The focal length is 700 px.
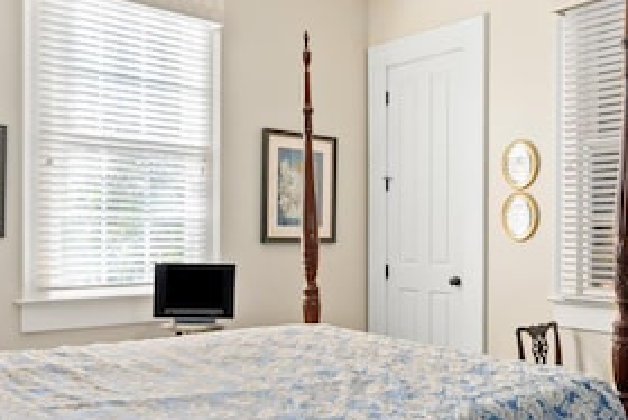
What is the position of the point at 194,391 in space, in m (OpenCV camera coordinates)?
(-0.30, 0.46, 1.78)

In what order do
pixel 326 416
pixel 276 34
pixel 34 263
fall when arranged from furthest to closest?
1. pixel 276 34
2. pixel 34 263
3. pixel 326 416

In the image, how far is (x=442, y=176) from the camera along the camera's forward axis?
4593 millimetres

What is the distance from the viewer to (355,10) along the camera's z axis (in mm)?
5133

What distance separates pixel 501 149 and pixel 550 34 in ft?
2.39

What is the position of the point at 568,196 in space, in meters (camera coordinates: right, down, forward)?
(1.45, -0.08, 3.86)

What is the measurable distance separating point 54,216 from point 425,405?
274 cm

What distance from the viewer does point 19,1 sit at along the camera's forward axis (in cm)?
367

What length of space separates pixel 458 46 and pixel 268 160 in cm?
146

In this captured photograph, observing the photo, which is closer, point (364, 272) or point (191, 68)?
point (191, 68)

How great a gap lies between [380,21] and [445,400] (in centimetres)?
394

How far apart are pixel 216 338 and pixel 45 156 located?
175 centimetres

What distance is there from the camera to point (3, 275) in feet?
11.8

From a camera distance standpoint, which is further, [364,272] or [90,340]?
[364,272]

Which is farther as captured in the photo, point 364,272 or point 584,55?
point 364,272

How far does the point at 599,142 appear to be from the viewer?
3.74 meters

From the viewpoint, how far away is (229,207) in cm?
442

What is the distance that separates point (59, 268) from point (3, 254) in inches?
11.3

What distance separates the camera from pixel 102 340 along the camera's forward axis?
3871 millimetres

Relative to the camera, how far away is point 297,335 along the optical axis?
258 centimetres

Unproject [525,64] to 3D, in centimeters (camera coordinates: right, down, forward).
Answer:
(129, -88, 413)

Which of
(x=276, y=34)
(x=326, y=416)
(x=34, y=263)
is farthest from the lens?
(x=276, y=34)

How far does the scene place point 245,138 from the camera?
452 centimetres
